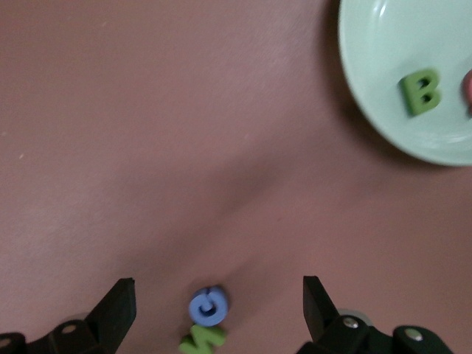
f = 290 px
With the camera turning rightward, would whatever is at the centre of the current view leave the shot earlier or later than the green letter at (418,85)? earlier
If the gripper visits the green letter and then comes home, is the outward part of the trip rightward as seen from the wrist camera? yes
